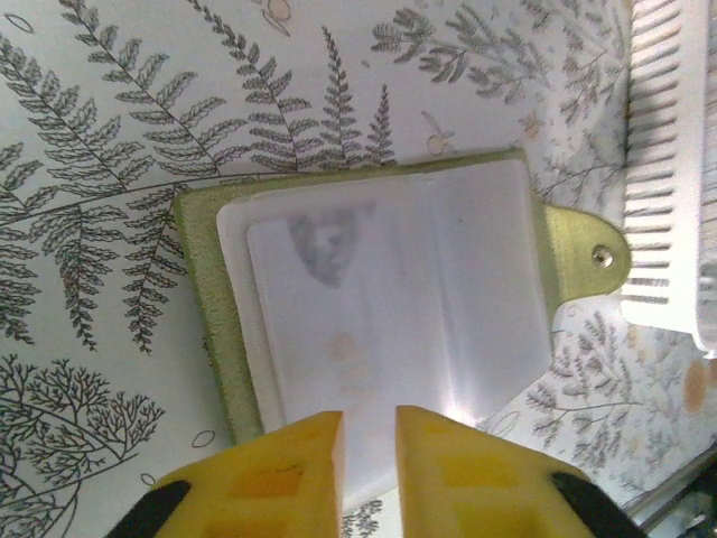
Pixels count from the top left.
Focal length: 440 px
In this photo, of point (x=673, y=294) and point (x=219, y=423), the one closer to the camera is point (x=219, y=423).
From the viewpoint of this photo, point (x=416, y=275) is 15.0 cm away.
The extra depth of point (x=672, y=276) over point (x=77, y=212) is 11.7 cm.
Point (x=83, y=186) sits 10.6 cm from the camera.
